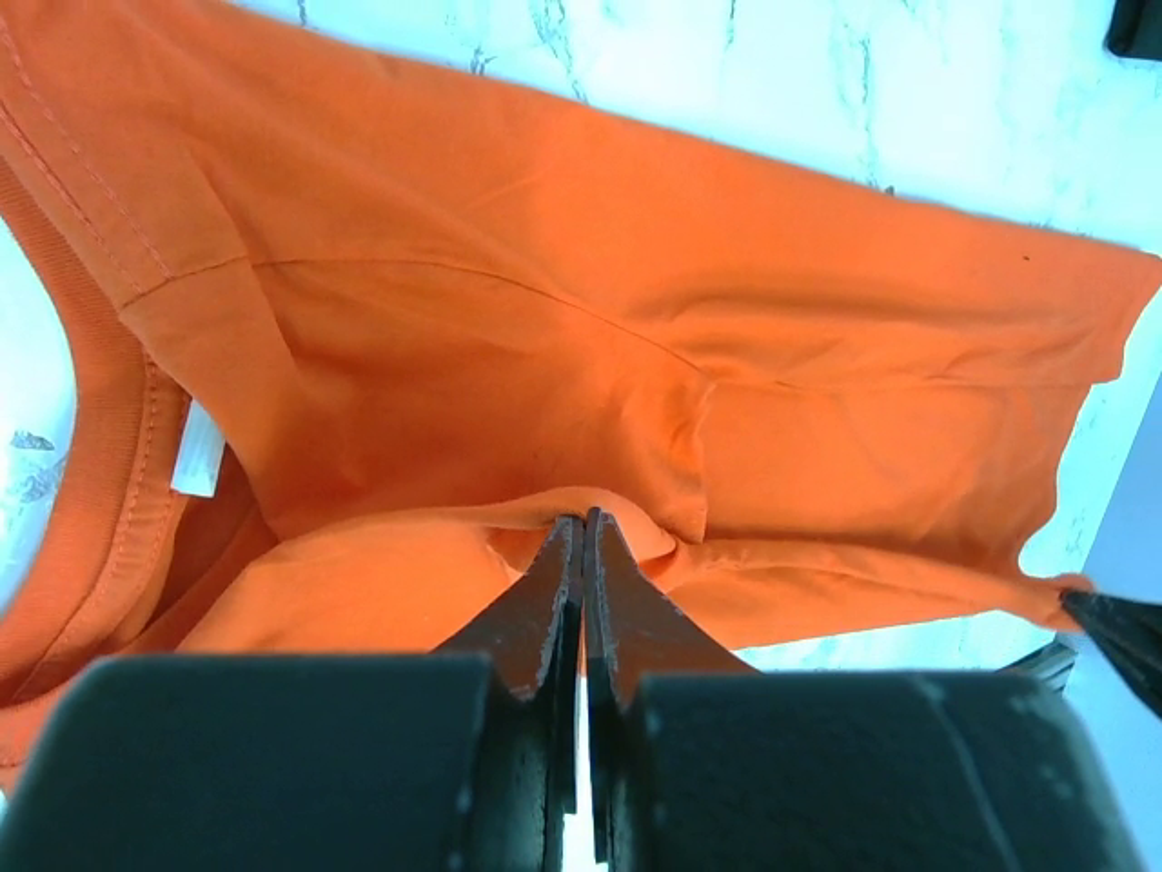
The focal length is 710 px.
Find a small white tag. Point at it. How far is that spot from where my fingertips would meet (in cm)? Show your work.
Where the fingertips would meet: at (583, 528), depth ≈ 14.9 cm
Small white tag: at (204, 444), depth ≈ 19.0 cm
Ahead = object depth − fingertip depth = 19.0 − 14.9 = 4.1 cm
Right of the fingertips ≈ -10.2 cm
Down from the fingertips ≈ -1.7 cm
Total distance = √(ahead² + right² + down²) = √(4.1² + (-10.2)² + (-1.7)²) = 11.1 cm
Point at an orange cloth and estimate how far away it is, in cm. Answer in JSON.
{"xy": [462, 307], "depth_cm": 23.1}
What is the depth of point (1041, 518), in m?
0.528
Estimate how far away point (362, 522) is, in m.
0.213
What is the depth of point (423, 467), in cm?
24.5
